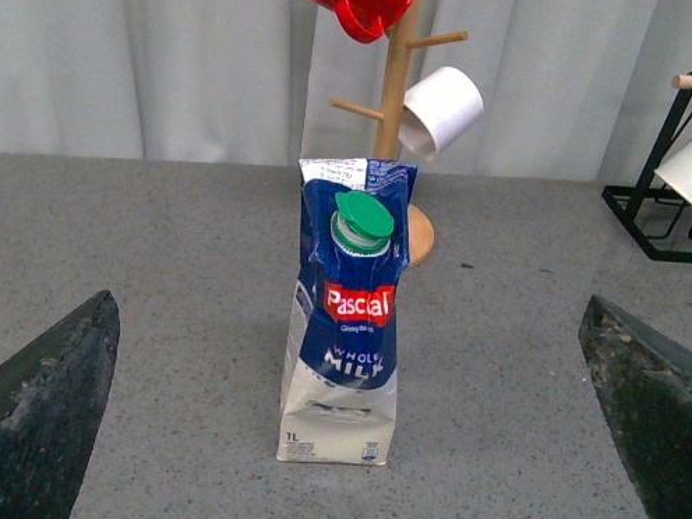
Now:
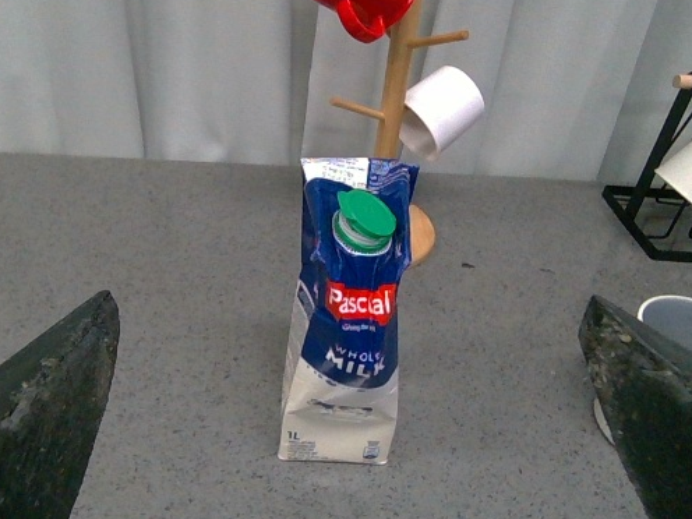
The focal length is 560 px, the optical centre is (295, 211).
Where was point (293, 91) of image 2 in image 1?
[292, 92]
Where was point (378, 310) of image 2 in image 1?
[376, 311]
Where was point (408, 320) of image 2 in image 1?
[406, 320]
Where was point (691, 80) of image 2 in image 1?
[690, 80]
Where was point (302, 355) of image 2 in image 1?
[300, 356]
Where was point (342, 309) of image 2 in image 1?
[340, 310]
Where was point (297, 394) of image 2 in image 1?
[296, 395]
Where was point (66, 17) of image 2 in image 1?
[65, 18]
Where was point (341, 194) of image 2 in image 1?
[339, 195]
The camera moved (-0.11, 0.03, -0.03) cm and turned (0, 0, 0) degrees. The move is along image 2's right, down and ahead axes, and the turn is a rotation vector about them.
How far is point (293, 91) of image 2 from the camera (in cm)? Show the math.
Match in image 1: (292, 92)
Lens distortion: small
Corrected for the turn = (292, 92) rotated by (0, 0, 0) degrees = (292, 92)
Disparity in x = 292 - 293 = -1 px, too small to triangulate
Depth ~ 66.5 cm
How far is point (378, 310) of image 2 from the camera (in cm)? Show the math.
Match in image 1: (376, 311)
Lens distortion: small
Corrected for the turn = (376, 311) rotated by (0, 0, 0) degrees = (376, 311)
Disparity in x = 376 - 378 = -2 px, too small to triangulate
Depth ~ 27.7 cm
